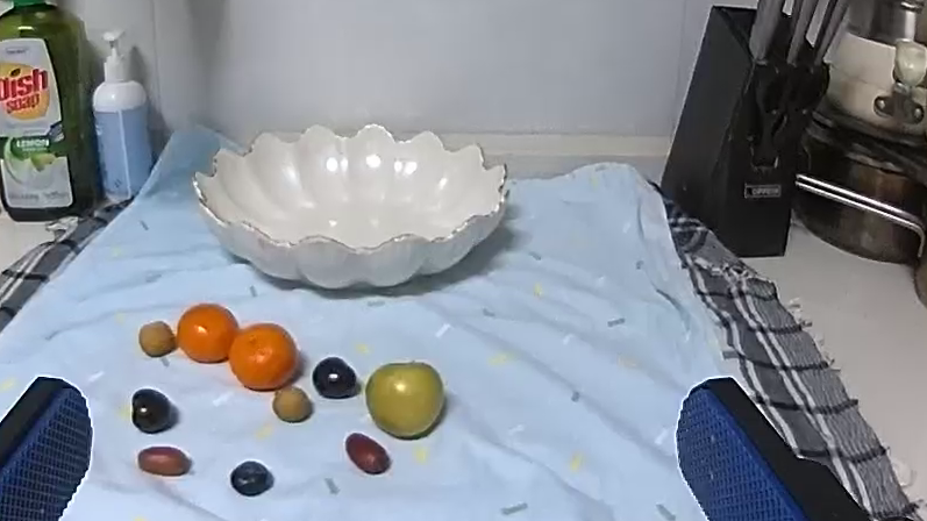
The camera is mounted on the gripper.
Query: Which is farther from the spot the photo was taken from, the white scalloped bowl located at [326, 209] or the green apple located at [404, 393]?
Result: white scalloped bowl
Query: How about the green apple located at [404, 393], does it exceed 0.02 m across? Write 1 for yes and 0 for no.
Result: 1
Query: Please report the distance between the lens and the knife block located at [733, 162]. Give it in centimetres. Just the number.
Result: 62.3
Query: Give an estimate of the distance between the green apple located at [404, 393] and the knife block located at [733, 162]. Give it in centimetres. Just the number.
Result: 40.7
